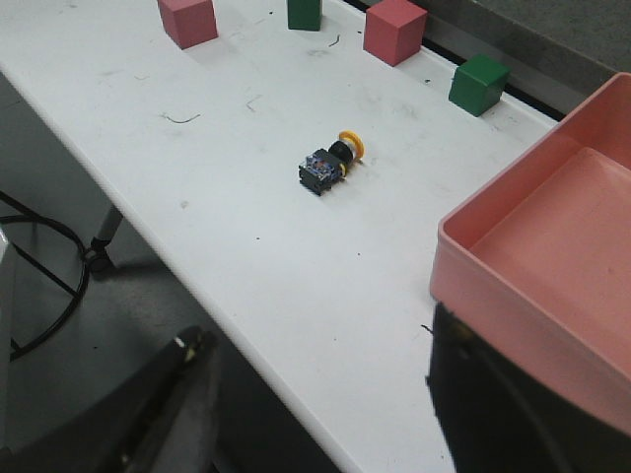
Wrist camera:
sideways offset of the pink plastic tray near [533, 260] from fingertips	Right by 21.5 cm
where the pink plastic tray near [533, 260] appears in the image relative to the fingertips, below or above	Above
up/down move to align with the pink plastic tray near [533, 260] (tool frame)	Down by 13.3 cm
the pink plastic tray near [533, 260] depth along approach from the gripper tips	34.7 cm
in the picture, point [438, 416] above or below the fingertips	Below
